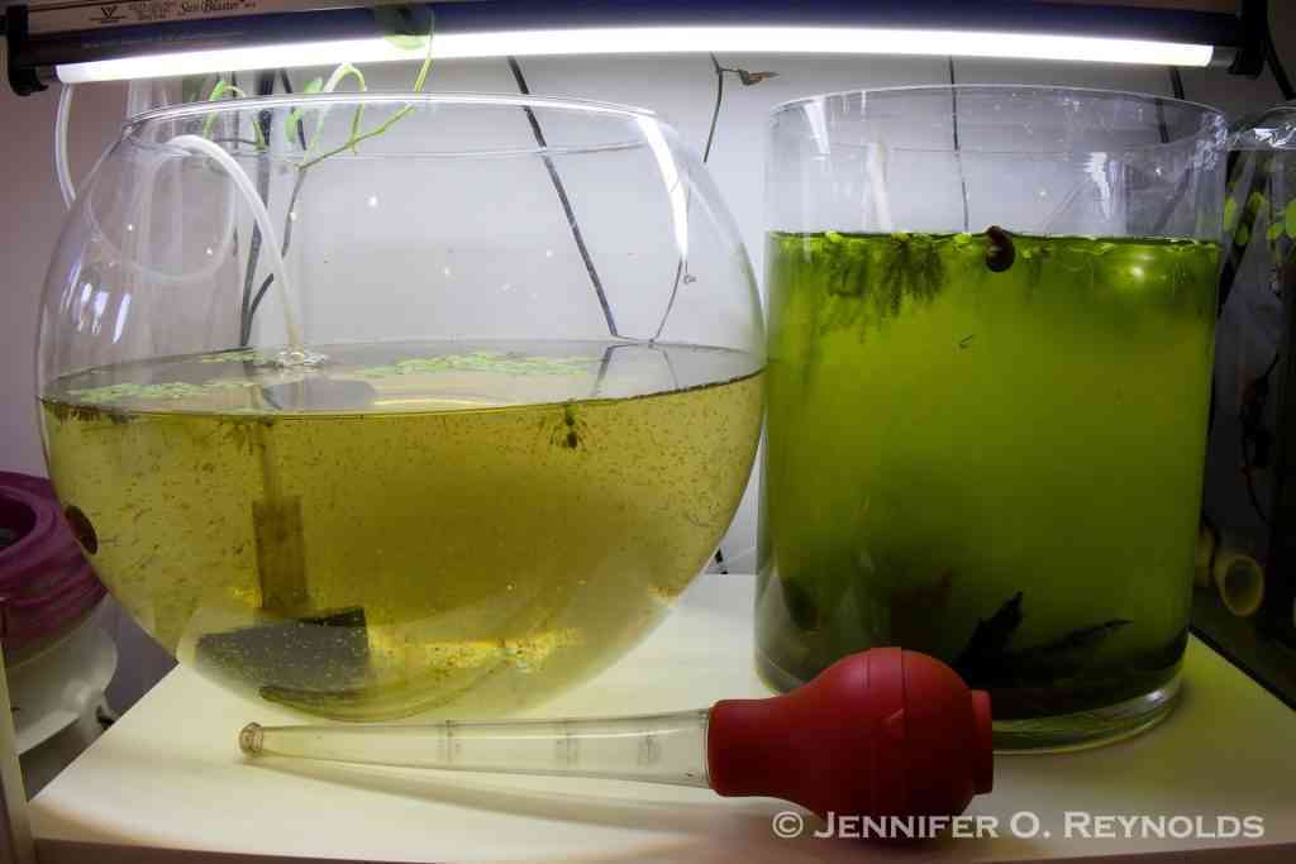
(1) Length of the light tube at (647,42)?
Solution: 21 inches, roughly.
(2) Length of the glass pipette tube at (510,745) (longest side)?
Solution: It's about 7 inches long.
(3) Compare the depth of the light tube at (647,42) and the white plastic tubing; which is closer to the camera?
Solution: The white plastic tubing is nearer.
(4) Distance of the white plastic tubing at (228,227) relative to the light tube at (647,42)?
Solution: Approximately 9 inches.
